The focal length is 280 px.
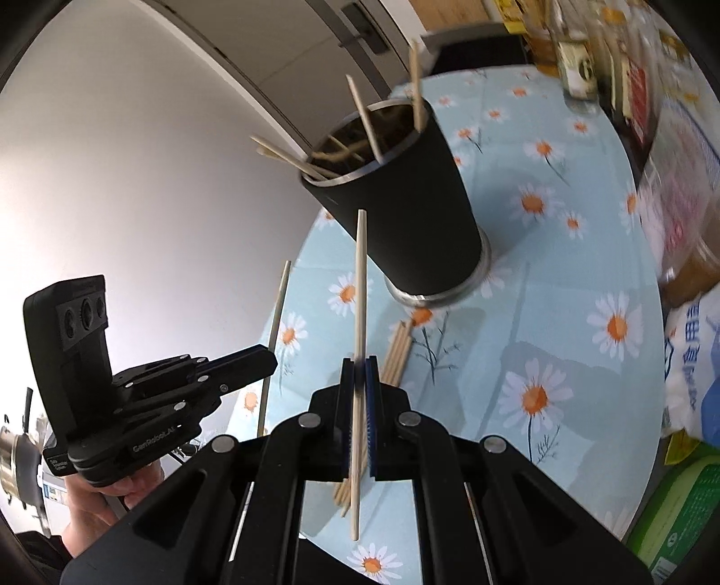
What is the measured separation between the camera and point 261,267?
5.133 ft

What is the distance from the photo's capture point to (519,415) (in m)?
0.179

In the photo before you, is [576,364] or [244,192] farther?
[244,192]

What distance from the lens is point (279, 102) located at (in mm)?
1245

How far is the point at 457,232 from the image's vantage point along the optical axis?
0.666ft

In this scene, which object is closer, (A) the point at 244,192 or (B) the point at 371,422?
(B) the point at 371,422

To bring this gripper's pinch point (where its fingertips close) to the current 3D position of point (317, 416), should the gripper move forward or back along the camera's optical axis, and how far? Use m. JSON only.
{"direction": "back", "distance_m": 0.049}

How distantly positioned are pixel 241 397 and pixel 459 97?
0.655 metres

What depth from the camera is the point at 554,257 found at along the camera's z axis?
214 mm

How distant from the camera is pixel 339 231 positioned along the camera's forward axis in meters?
0.396

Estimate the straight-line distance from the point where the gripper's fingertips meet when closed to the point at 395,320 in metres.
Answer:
0.158

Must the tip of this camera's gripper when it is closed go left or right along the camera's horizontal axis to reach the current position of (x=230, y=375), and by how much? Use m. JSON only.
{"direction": "left", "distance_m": 0.078}

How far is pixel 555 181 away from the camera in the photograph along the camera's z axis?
241mm

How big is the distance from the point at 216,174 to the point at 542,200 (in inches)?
58.14

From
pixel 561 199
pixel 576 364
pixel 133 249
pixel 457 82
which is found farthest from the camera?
pixel 133 249

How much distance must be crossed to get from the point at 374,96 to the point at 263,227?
96.6 cm

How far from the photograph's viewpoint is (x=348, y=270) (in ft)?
1.153

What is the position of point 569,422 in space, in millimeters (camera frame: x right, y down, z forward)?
(165, 97, 151)

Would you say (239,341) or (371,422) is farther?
(239,341)

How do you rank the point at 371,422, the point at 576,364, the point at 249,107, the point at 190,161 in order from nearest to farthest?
the point at 371,422
the point at 576,364
the point at 190,161
the point at 249,107

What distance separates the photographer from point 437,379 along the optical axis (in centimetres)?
23.2

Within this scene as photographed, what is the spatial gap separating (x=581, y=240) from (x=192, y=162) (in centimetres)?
153.0

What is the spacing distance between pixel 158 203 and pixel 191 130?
42.9 cm

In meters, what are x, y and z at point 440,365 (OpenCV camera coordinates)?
(0.075, 0.060, 0.236)

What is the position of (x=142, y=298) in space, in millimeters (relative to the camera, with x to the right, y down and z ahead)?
(-1003, -1, 1005)

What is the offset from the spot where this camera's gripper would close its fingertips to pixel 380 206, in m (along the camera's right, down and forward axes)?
(0.013, -0.094, 0.035)

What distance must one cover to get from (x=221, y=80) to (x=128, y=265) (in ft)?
3.747
